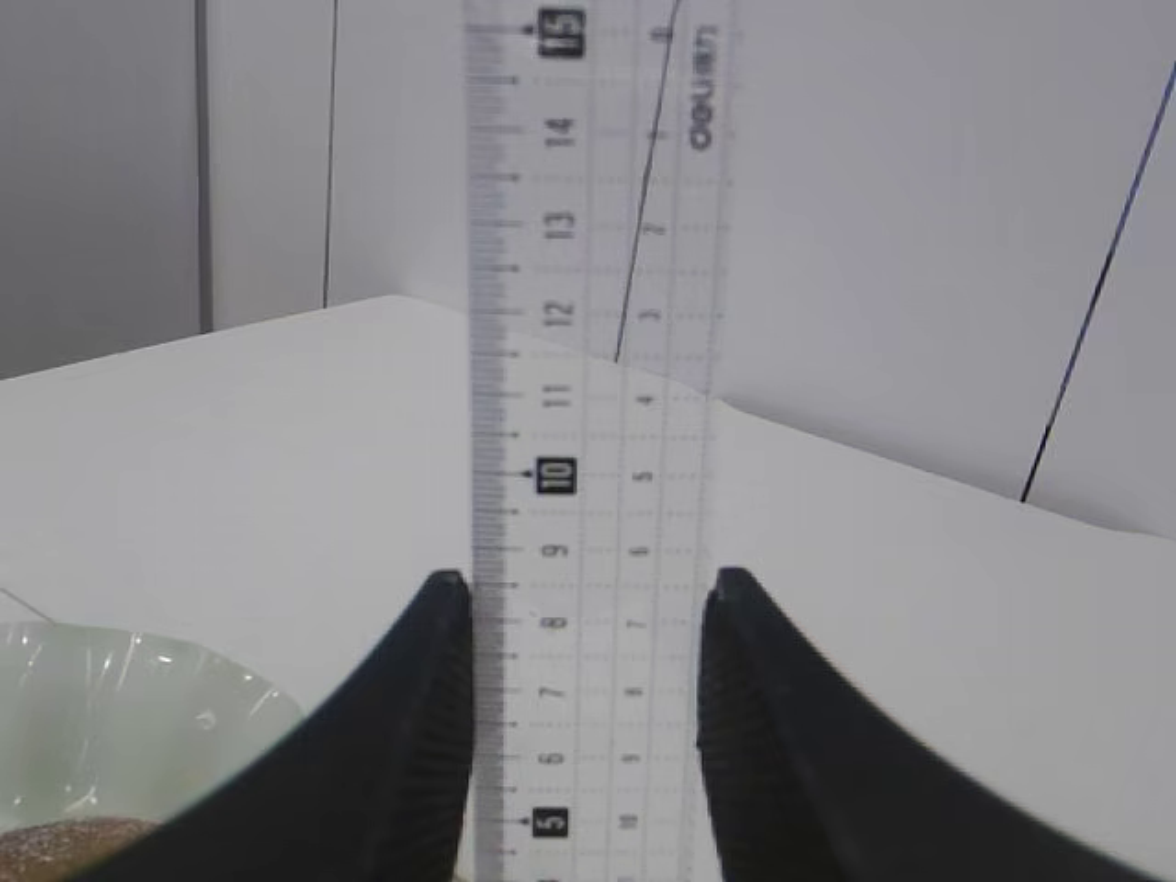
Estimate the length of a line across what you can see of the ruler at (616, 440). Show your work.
Real span ≈ 2.9 cm
Edges: (473, 440), (708, 440)
Span in pixels = 708 - 473 = 235 px
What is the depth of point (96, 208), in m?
1.133
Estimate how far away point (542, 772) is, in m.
0.121
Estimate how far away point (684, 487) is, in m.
0.112
